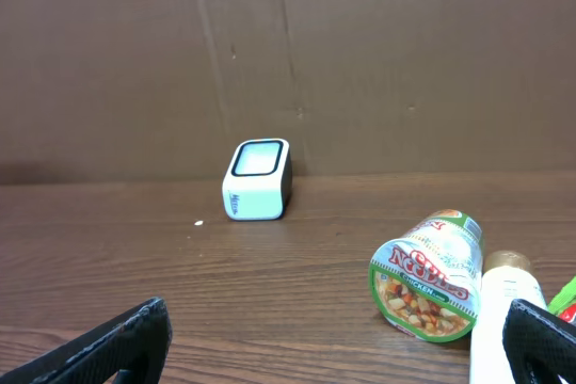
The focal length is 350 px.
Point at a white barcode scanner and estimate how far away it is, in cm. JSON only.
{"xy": [258, 178], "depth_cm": 50.2}
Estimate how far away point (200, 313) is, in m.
0.356
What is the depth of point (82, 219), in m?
0.579
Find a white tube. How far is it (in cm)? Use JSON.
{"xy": [492, 331], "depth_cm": 25.8}
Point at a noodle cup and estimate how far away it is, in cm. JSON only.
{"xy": [430, 274], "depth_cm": 27.3}
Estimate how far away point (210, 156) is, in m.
0.672
